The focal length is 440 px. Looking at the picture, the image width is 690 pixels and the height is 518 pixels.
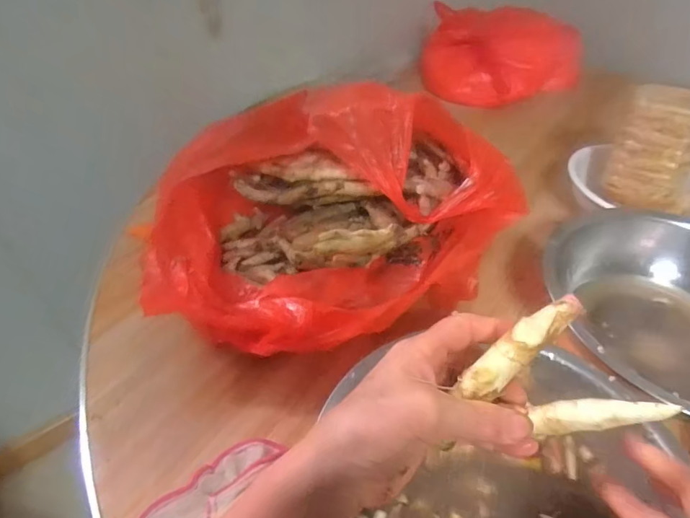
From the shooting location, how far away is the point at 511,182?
49.2 cm

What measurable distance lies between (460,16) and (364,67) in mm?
293

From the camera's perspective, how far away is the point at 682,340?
0.483m

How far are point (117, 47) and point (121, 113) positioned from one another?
99 millimetres

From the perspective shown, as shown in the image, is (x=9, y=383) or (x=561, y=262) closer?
(x=561, y=262)

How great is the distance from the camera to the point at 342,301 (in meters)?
0.405

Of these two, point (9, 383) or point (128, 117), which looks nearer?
point (128, 117)

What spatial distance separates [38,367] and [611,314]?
1.119 metres

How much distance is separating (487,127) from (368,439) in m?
0.717

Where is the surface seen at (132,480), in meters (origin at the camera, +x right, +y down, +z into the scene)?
(-0.189, 0.197, 0.392)

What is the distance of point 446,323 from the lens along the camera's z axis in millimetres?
286

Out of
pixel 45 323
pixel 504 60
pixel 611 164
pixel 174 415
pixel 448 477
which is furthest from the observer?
pixel 45 323

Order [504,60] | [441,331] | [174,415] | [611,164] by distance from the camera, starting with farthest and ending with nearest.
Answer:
[504,60] → [611,164] → [174,415] → [441,331]

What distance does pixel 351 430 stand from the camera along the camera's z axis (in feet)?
0.776

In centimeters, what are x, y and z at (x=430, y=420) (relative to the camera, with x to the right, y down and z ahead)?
(4.4, 8.4, 23.0)

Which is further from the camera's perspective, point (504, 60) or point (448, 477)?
point (504, 60)

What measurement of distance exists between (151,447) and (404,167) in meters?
0.369

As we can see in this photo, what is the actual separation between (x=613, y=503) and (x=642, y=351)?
280mm

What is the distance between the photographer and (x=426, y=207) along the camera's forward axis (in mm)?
509

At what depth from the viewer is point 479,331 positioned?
0.291 metres

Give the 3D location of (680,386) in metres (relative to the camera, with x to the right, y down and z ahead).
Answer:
(0.345, 0.131, 0.455)

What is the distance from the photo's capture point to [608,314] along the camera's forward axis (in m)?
0.499

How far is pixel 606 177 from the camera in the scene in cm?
62.3
